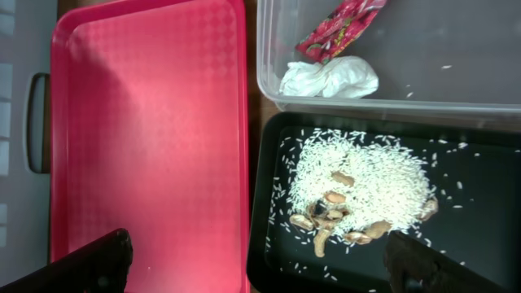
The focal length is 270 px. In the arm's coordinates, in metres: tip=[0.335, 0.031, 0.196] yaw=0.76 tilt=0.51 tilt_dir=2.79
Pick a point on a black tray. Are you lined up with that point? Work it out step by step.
Black tray: pixel (473, 231)
Going straight down, the gripper lands at: (303, 183)
Offset right in the picture ≈ 0.160 m
Offset up in the picture ≈ -0.040 m
Picture right, in the arm's axes = (cos(yaw), sin(yaw)) = (cos(0.76), sin(0.76)) = (0.725, 0.689)
Picture up, in the arm's axes = (-sin(yaw), cos(yaw)) = (-0.689, 0.725)
Move = offset right * picture right + offset up * picture up = 0.160 * (0.725, 0.689) + (-0.040) * (-0.689, 0.725) = (0.144, 0.081) m
Goal = tip + move = (0.335, 0.031) + (0.144, 0.081) = (0.479, 0.112) m
Length of the move = sqrt(0.144^2 + 0.081^2) = 0.165 m
Lined up (within 0.02 m)? 0.165 >= 0.02, so no
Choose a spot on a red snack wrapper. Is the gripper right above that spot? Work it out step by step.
Red snack wrapper: pixel (348, 21)
Going straight down, the gripper lands at: (303, 183)
Offset right in the picture ≈ 0.045 m
Offset up in the picture ≈ 0.161 m
Picture right, in the arm's axes = (cos(yaw), sin(yaw)) = (cos(0.76), sin(0.76)) = (0.725, 0.689)
Picture up, in the arm's axes = (-sin(yaw), cos(yaw)) = (-0.689, 0.725)
Move = offset right * picture right + offset up * picture up = 0.045 * (0.725, 0.689) + 0.161 * (-0.689, 0.725) = (-0.078, 0.148) m
Goal = tip + move = (0.335, 0.031) + (-0.078, 0.148) = (0.257, 0.179) m
Length of the move = sqrt((-0.078)^2 + 0.148^2) = 0.167 m
Lined up (within 0.02 m)? 0.167 >= 0.02, so no
